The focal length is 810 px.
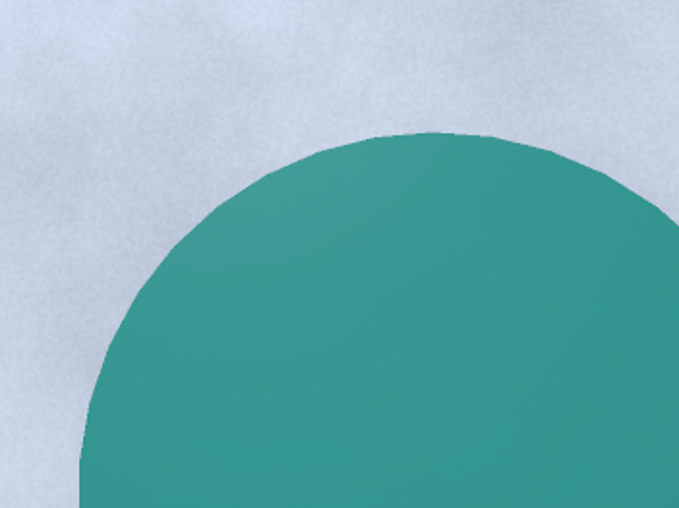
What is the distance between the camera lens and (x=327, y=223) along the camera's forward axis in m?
0.123

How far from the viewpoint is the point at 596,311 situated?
117mm

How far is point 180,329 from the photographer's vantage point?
0.396 feet

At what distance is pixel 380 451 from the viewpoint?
0.114m

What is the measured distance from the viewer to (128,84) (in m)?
0.137

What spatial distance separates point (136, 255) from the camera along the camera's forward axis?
0.423ft

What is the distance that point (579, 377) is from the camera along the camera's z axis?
0.376 feet

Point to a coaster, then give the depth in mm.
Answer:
[440,472], 112 mm

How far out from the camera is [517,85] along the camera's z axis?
0.432 ft
